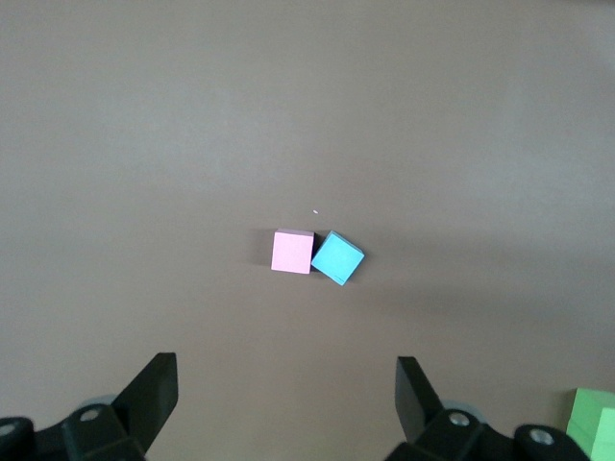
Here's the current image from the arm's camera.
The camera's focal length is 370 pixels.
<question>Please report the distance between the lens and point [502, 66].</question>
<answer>588 mm</answer>
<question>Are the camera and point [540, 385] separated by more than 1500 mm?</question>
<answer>No</answer>
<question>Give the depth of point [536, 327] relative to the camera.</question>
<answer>644 mm</answer>
